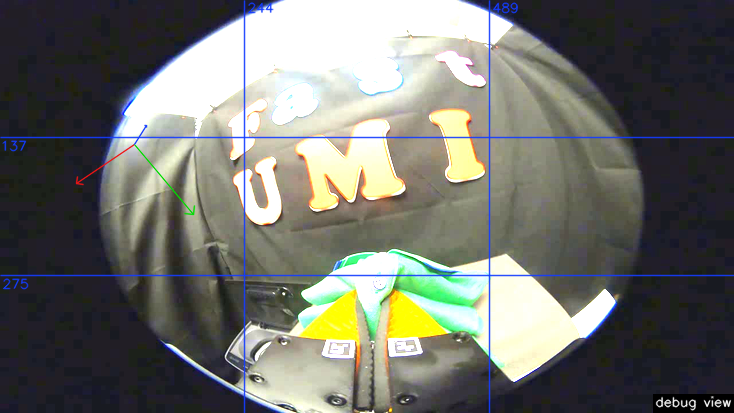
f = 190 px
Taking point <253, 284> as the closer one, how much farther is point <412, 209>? I'd say 227 mm.
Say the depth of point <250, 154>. It's roughly 846 mm from the lens.
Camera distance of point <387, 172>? Estimated at 705 mm.
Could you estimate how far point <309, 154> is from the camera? Maybe 758 mm.
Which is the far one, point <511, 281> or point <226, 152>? Point <226, 152> is further away.
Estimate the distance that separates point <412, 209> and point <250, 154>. Estimated: 923 mm.
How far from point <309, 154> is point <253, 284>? Estimated: 637 mm.
